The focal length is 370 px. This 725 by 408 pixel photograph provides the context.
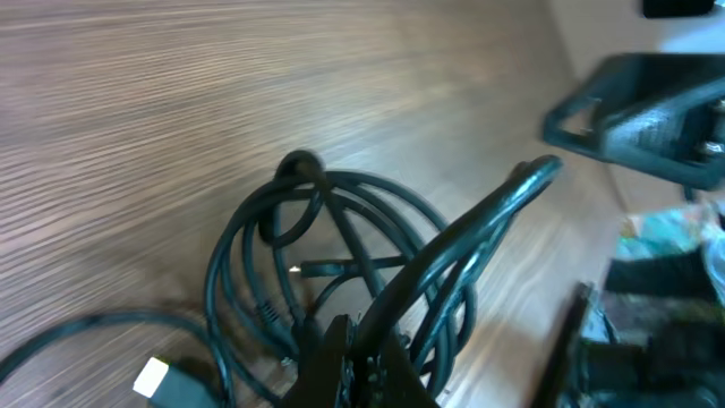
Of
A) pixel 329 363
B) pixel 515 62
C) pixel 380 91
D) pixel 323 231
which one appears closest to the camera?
pixel 329 363

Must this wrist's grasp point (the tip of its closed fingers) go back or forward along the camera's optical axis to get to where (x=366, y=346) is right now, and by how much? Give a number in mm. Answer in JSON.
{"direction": "back", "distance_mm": 18}

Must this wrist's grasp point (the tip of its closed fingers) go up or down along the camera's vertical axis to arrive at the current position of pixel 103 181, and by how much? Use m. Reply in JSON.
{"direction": "up", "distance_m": 0.045}

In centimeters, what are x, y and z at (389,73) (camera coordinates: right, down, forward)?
(2.5, -12.7, 35.3)

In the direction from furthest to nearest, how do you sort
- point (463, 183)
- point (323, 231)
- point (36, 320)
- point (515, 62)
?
point (515, 62) → point (463, 183) → point (323, 231) → point (36, 320)

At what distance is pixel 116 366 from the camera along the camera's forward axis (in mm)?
172

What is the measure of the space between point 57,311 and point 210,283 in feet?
0.212

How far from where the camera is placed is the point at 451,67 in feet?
1.421

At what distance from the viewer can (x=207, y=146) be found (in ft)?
0.732

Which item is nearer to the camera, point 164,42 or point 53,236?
point 53,236

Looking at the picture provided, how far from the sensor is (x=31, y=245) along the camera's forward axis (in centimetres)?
16.1

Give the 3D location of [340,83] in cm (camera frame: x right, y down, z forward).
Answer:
(-1.9, -10.2, 30.8)

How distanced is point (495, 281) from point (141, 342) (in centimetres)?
34.0

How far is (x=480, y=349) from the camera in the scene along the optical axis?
0.362 metres

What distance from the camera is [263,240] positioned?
0.219 metres

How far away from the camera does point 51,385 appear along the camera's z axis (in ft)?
0.513

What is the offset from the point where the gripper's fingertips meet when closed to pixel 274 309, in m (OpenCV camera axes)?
(-0.052, 0.029, 0.125)

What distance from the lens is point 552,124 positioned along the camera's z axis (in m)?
0.208

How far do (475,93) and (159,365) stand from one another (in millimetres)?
428

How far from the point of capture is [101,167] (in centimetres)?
18.5

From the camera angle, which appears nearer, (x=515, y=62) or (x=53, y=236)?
(x=53, y=236)

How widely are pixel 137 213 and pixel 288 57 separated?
15.7 centimetres

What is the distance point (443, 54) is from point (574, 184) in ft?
1.197

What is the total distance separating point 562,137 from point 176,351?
0.240 m

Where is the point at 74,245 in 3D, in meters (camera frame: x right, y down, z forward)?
(-0.136, 0.019, 0.171)

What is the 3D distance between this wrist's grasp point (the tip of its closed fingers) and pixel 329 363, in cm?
2.8

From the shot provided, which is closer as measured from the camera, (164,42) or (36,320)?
(36,320)
